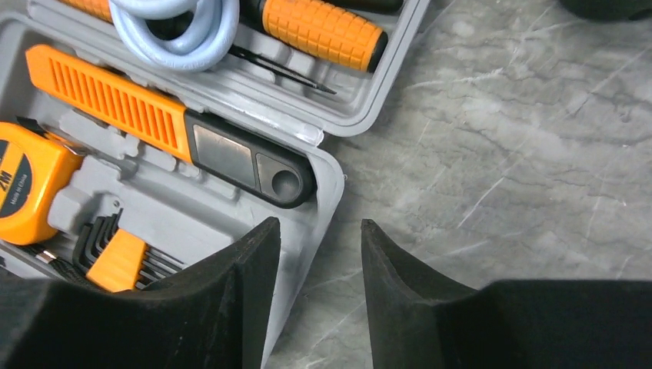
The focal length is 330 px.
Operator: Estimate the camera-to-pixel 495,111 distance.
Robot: About 156 millimeters.
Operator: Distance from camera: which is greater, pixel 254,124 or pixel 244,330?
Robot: pixel 254,124
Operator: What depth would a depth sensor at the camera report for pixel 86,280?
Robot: I'd estimate 171 millimeters.
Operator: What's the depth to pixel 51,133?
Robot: It's roughly 175 millimeters from the lens.
